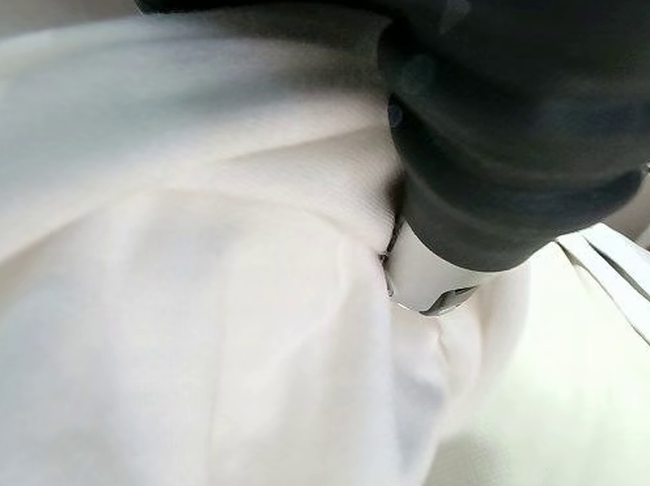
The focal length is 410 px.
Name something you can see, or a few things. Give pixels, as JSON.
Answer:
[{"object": "white cloth", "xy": [144, 335]}]

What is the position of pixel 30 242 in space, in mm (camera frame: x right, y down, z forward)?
(-65, 0, 87)

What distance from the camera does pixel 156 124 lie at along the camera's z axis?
0.08 m

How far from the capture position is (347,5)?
3.03 inches

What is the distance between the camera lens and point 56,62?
8.3cm

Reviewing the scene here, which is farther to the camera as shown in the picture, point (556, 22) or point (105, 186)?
point (105, 186)

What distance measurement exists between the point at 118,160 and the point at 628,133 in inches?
3.55

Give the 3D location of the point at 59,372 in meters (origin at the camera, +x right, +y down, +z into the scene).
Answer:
(-0.060, 0.029, 0.090)

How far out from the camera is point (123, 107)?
83mm

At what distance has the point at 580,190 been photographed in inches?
3.03

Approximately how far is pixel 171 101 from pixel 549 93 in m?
0.07

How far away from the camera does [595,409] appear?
33.5 cm

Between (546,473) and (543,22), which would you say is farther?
(546,473)

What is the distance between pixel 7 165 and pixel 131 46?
0.04 metres

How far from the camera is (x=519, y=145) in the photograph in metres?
0.06

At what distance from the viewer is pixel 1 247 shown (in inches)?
3.34

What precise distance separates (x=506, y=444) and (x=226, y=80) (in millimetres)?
316
